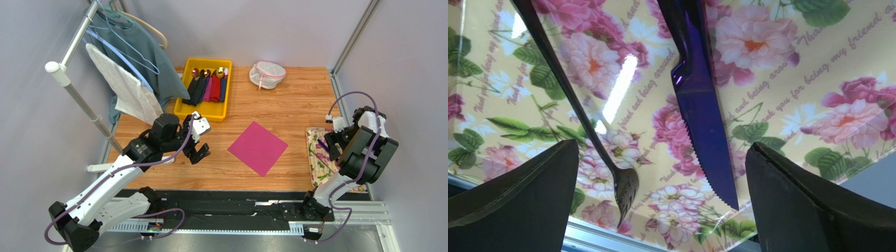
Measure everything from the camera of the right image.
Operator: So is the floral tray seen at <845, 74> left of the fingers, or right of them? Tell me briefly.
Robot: It's right for the floral tray seen at <845, 74>.
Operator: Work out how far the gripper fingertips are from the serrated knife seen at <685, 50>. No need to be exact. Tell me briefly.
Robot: Roughly 43mm.
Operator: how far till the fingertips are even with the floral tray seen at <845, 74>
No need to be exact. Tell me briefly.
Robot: Looks like 28mm.
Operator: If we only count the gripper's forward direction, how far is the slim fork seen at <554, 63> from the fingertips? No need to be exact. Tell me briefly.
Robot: Approximately 38mm.
